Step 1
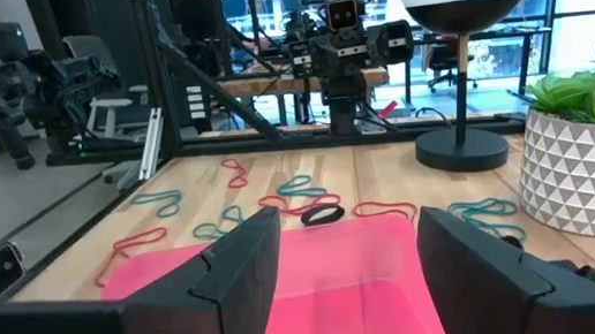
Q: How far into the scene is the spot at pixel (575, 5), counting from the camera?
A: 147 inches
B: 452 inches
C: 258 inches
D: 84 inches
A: A
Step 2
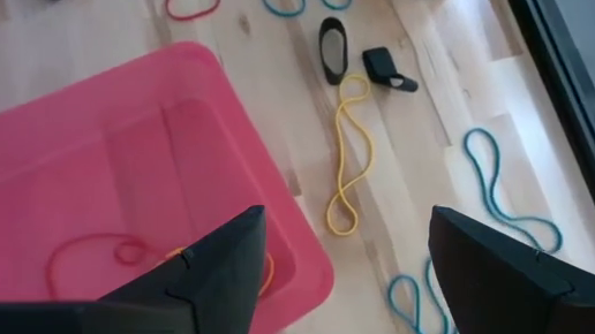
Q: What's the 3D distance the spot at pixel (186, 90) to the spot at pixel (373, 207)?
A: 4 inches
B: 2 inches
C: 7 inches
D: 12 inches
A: C
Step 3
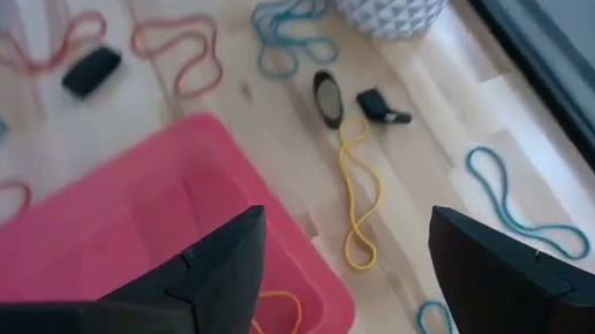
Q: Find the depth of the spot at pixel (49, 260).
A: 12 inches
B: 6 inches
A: A
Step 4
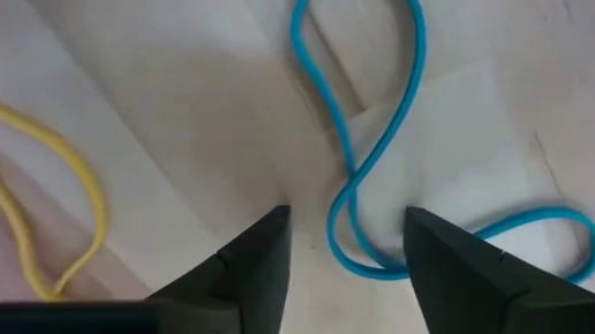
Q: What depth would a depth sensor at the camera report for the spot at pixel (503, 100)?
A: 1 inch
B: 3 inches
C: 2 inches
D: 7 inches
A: B
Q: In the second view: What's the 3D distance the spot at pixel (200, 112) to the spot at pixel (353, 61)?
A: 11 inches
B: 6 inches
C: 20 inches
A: B
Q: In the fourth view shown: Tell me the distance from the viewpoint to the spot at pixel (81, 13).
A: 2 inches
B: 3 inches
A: B
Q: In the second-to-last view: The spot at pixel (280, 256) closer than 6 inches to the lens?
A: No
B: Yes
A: A
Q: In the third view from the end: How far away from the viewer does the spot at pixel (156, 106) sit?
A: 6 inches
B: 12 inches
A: B
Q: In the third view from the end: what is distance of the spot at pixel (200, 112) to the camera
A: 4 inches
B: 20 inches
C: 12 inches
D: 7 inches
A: C
